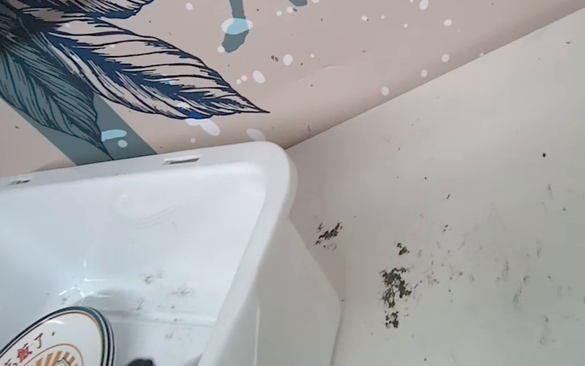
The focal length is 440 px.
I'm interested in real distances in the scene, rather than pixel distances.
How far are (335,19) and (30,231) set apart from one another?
14.28 inches

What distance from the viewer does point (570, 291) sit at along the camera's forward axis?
27.9 centimetres

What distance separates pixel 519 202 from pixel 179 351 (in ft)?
1.054

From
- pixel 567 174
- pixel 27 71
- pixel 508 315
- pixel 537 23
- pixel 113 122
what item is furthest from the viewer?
pixel 113 122

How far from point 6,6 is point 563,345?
536mm

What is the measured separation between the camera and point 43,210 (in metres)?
0.458

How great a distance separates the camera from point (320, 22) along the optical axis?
0.451 meters

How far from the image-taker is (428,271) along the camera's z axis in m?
0.347

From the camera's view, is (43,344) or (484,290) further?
(43,344)

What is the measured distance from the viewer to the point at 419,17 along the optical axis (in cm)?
44.2

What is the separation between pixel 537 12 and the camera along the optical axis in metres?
0.433

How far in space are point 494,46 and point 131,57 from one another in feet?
1.298

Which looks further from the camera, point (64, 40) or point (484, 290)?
point (64, 40)

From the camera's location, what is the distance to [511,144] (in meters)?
0.368

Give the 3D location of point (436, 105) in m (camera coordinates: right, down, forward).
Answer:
(0.155, -0.078, 0.447)

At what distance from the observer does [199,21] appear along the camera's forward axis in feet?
1.498

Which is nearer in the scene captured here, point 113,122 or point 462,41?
point 462,41

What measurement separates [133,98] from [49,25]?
0.322ft

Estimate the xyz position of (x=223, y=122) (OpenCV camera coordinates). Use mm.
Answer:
(-76, -69, 537)

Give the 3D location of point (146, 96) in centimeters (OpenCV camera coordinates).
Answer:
(-15.5, -9.2, 51.6)

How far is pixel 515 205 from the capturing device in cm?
33.5

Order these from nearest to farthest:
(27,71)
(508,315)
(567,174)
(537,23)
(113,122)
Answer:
(508,315)
(567,174)
(537,23)
(27,71)
(113,122)

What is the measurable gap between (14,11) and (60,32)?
39mm
